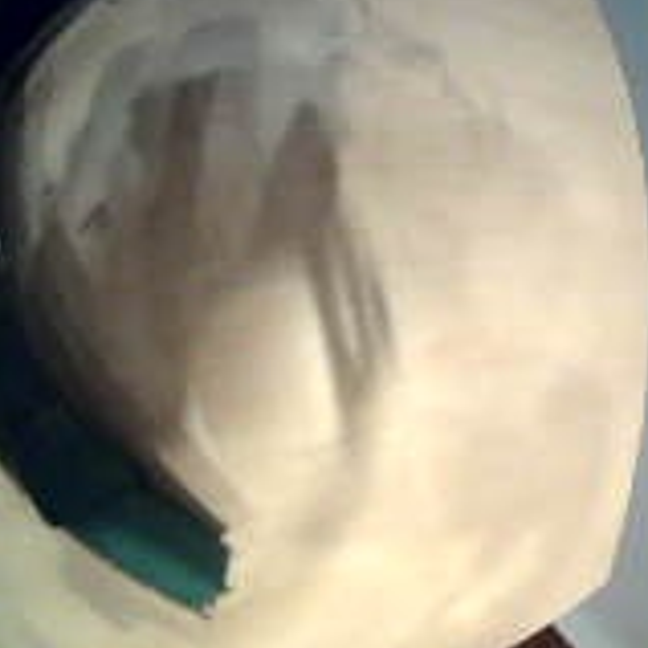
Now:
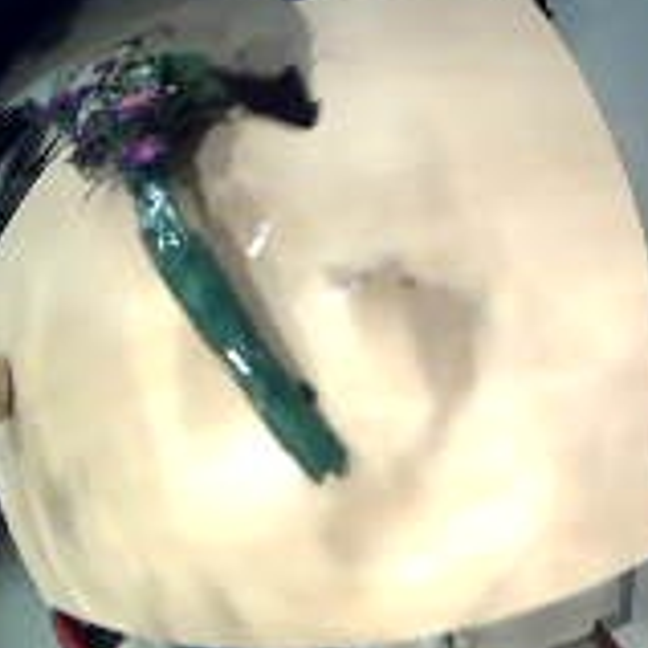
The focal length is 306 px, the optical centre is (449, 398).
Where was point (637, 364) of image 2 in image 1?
[619, 365]
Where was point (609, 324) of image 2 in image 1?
[589, 294]
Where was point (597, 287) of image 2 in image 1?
[575, 223]
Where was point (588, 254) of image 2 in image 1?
[565, 159]
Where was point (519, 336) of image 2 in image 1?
[414, 313]
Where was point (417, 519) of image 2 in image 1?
[261, 643]
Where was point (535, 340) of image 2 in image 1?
[451, 323]
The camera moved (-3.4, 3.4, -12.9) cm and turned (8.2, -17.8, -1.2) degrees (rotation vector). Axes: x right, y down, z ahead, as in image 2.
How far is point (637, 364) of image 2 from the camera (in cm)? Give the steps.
In image 1: (619, 365)
Lens distortion: too large to triangulate
Depth ≈ 24.6 cm
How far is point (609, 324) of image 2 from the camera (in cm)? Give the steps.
In image 1: (589, 294)
Lens distortion: too large to triangulate
Depth ≈ 23.6 cm
